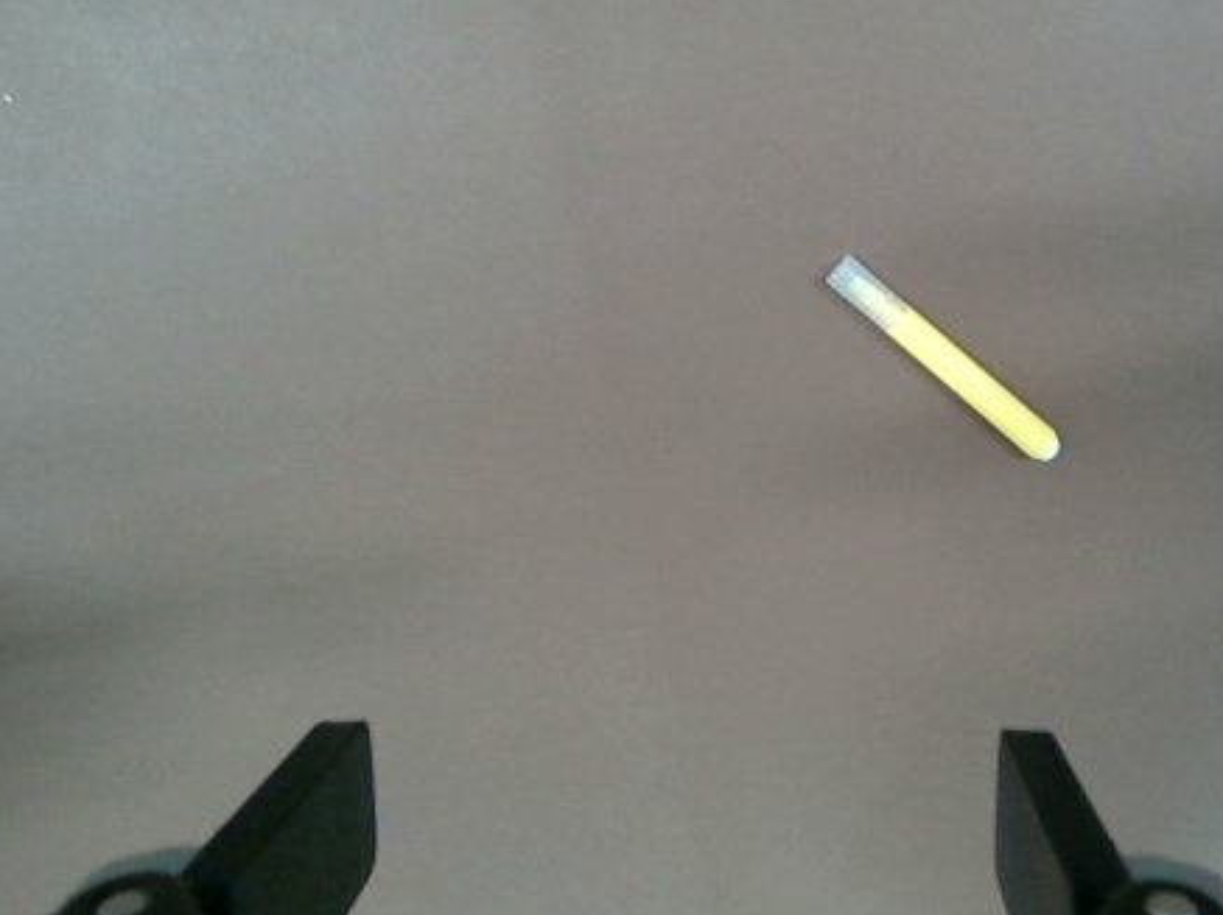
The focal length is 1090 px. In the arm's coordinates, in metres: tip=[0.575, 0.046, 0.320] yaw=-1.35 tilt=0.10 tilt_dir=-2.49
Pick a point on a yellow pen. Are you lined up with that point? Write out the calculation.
Yellow pen: at (950, 365)
Spot straight below the gripper: (704, 344)
Error right in the image ≈ 0.109 m
Error up in the image ≈ -0.010 m
Image right, in the arm's axes = (cos(yaw), sin(yaw)) = (cos(-1.35), sin(-1.35)) = (0.219, -0.976)
Image up, in the arm's axes = (-sin(yaw), cos(yaw)) = (0.976, 0.219)
Move = error right * image right + error up * image up = 0.109 * (0.219, -0.976) + (-0.010) * (0.976, 0.219) = (0.014, -0.109) m
Target = tip + move = (0.575, 0.046) + (0.014, -0.109) = (0.589, -0.063) m
Length of the move = sqrt(0.014^2 + (-0.109)^2) = 0.110 m
Lined up (within 0.02 m)? 0.110 >= 0.02, so no
